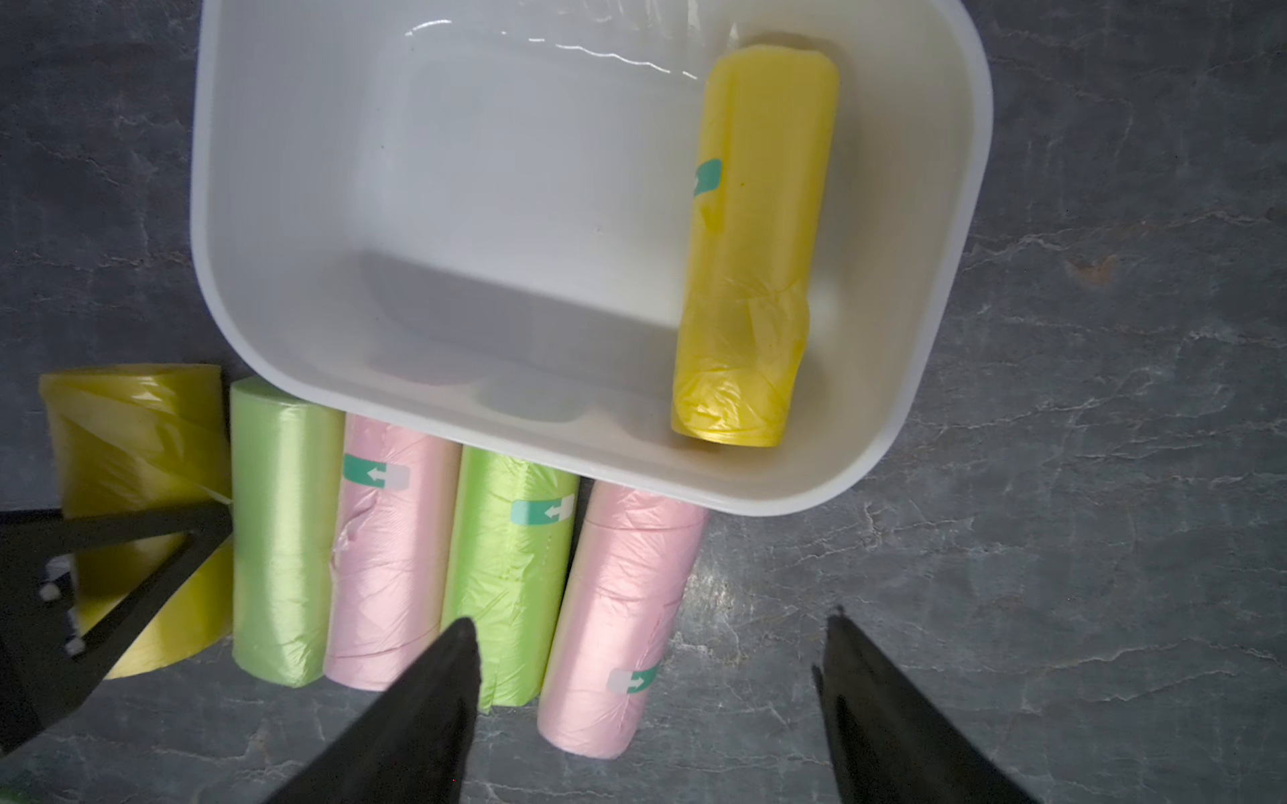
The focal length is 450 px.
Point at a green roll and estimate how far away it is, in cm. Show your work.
Pixel: (288, 433)
Endpoints: (234, 531), (334, 531)
Size in the image = 334 - 234 = 100 px
Physical size: about 4.4 cm
Depth = focal length * physical size / size in the image = 450 * 4.4 / 100 = 19.8 cm
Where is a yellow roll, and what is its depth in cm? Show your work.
Pixel: (771, 88)
Endpoints: (691, 237), (812, 252)
Size in the image = sqrt((812 - 691)^2 + (252 - 237)^2) = 122 px
Physical size: about 4.3 cm
Depth = focal length * physical size / size in the image = 450 * 4.3 / 122 = 15.9 cm
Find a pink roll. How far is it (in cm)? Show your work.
Pixel: (641, 531)
Endpoints: (561, 609), (669, 639)
Size in the image = sqrt((669 - 561)^2 + (639 - 609)^2) = 112 px
Physical size: about 4.8 cm
Depth = focal length * physical size / size in the image = 450 * 4.8 / 112 = 19.3 cm
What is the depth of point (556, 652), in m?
0.20
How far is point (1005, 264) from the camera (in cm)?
19.8
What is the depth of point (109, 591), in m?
0.17
